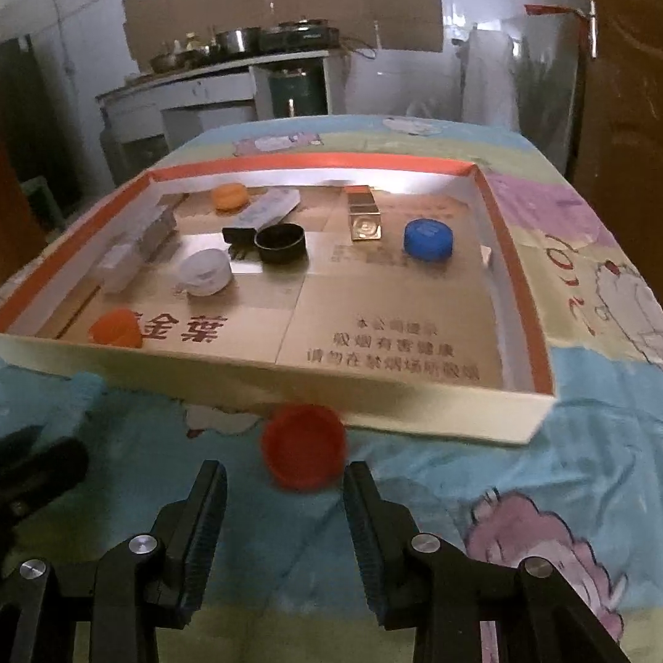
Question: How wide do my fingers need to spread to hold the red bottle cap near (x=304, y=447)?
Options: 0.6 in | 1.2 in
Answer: 1.2 in

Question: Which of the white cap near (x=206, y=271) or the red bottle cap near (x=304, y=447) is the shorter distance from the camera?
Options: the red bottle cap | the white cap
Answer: the red bottle cap

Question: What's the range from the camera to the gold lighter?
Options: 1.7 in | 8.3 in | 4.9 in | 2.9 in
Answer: 8.3 in

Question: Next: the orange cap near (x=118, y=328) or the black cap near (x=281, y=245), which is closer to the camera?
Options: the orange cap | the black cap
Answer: the orange cap

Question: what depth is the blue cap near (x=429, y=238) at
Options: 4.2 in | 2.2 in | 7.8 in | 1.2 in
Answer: 7.8 in

